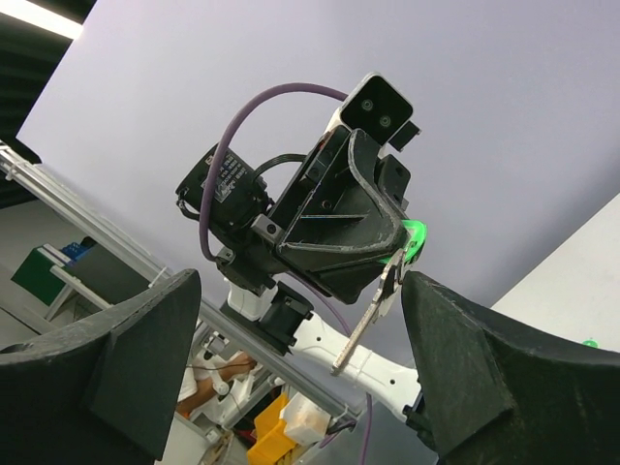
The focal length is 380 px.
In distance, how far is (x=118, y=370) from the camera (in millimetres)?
85

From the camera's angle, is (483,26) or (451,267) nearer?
(483,26)

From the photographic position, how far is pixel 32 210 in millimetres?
3383

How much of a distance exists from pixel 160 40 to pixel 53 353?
752 millimetres

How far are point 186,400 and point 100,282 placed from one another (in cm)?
76.5

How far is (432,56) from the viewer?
26.21 inches

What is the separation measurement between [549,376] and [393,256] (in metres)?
0.095

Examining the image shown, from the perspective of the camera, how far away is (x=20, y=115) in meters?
2.737

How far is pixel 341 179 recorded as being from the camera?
236 millimetres

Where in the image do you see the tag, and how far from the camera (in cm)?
[415,235], 15.4 cm

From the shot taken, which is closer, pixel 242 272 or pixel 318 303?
pixel 242 272

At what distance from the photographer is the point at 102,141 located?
0.743m

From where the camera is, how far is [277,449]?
969 millimetres

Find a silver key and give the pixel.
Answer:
(373, 312)

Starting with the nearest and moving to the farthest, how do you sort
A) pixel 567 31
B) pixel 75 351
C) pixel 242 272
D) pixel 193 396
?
pixel 75 351 < pixel 242 272 < pixel 567 31 < pixel 193 396

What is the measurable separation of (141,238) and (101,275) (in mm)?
212

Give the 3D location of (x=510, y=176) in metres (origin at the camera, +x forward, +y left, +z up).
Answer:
(0.719, -0.383, 0.103)

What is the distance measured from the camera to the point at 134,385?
0.306ft

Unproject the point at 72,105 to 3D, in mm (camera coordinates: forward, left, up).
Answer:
(727, 454, 243)
